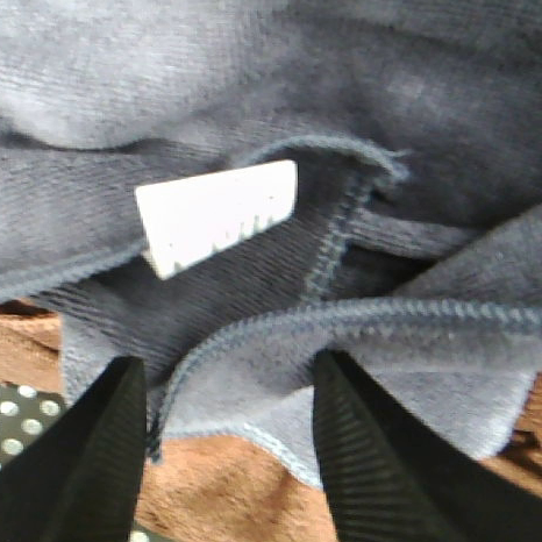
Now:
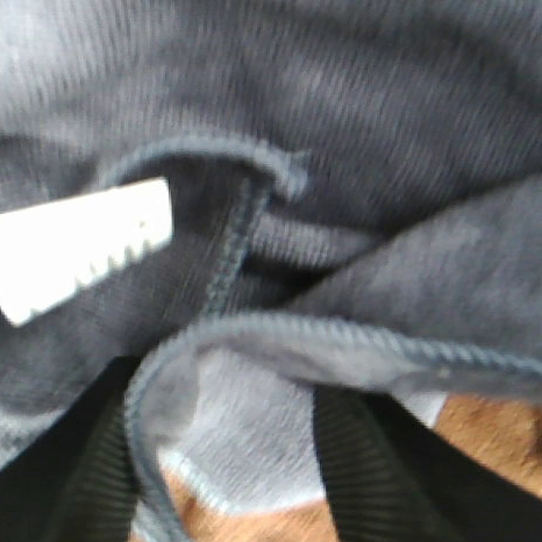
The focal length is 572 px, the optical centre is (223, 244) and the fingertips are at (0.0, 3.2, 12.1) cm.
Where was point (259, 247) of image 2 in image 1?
[360, 240]
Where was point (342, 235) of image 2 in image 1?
[437, 231]
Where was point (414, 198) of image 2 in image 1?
[508, 197]
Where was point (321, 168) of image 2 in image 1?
[421, 168]
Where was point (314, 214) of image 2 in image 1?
[411, 212]
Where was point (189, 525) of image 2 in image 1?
[283, 497]
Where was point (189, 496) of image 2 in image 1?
[282, 474]
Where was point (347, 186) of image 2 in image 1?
[444, 186]
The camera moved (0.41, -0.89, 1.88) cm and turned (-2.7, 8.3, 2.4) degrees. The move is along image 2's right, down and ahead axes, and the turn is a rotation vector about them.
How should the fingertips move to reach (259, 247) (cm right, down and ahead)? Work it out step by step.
Same point in image 1: (360, 240)
Lens distortion: small
Corrected for the turn = (360, 240) rotated by (2.7, -8.3, -2.4) degrees = (274, 209)
Parallax in y = 209 − 247 = -38 px
Pixels from centre = 209 − 244 = -35 px
Depth = (focal length × move down − pixels from centre × move ahead) / parallax = (572 × (-0.89) − (-35) × 1.88) / (-38) = (-509.08 − (-65.8)) / (-38) = -443.28 / (-38) = 11.7 cm
Right of the camera = (x − centre x) × depth / focal length = (259 − 223) × 11.7 / 572 = 0.7 cm
Down from the camera = (y − centre y) × depth / focal length = (247 − 244) × 11.7 / 572 = 0.1 cm
From the fingertips = (right, down, depth) − fingertips = (0.7, 0.1, 11.7) − (0.0, 3.2, 12.1) = (0.7, -3.1, -0.4) cm
Is that point where the fingertips would close? no
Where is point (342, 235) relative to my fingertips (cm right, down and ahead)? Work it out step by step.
Same point in image 1: (437, 231)
Lens distortion: small
Corrected for the turn = (437, 231) rotated by (2.7, -8.3, -2.4) degrees = (346, 198)
Parallax in y = 198 − 235 = -37 px
Pixels from centre = 198 − 244 = -46 px
Depth = (focal length × move down − pixels from centre × move ahead) / parallax = (572 × (-0.89) − (-46) × 1.88) / (-37) = (-509.08 − (-86.48)) / (-37) = -422.6 / (-37) = 11.4 cm
Right of the camera = (x − centre x) × depth / focal length = (342 − 223) × 11.4 / 572 = 2.4 cm
Down from the camera = (y − centre y) × depth / focal length = (235 − 244) × 11.4 / 572 = -0.2 cm
From the fingertips = (right, down, depth) − fingertips = (2.4, -0.2, 11.4) − (0.0, 3.2, 12.1) = (2.4, -3.4, -0.7) cm
Is that point where the fingertips would close? no
